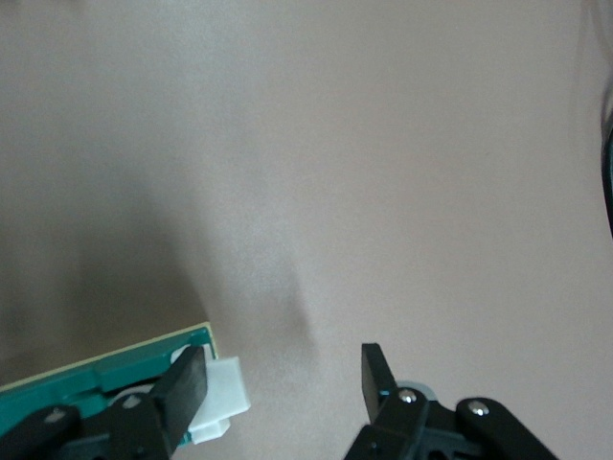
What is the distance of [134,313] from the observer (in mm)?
200

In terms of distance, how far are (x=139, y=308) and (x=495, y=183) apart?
25.4 cm

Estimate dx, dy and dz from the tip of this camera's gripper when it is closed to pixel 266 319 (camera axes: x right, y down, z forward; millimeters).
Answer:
(-14, -7, 56)

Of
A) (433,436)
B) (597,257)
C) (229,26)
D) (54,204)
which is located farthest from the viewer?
(597,257)

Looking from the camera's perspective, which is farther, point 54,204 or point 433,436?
point 54,204

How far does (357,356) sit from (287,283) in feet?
0.21

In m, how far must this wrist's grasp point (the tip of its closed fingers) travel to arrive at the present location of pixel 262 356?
0.06

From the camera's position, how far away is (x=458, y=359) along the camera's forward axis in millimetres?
252

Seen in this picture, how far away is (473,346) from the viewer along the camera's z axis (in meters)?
0.26

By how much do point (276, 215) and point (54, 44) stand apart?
0.502 feet

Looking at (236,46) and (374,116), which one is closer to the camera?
(236,46)

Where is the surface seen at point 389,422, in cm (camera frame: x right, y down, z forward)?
(2.1, 5.1, 9.8)

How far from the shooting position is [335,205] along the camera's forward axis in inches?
9.34

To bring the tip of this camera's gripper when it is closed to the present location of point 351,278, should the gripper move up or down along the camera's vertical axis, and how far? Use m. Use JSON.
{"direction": "up", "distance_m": 0.030}

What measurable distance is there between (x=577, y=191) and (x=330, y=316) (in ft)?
0.75

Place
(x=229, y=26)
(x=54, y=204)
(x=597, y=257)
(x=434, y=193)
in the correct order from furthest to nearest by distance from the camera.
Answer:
(x=597, y=257), (x=434, y=193), (x=229, y=26), (x=54, y=204)

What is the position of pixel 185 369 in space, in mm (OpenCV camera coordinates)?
(-45, 50, 133)

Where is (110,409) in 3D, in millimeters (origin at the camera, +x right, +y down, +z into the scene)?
(-62, 56, 114)

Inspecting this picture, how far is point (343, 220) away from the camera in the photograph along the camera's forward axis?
0.780ft

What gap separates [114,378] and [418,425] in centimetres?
12.7

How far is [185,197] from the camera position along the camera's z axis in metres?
0.21

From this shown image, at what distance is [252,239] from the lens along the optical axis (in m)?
0.22

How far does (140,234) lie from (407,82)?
202 mm

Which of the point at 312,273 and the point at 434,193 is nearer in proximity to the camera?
the point at 312,273

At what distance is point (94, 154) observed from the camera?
20.1 cm

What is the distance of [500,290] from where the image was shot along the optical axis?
266mm

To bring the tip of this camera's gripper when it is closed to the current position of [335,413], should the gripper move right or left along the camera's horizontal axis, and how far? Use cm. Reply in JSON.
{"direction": "right", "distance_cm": 2.7}
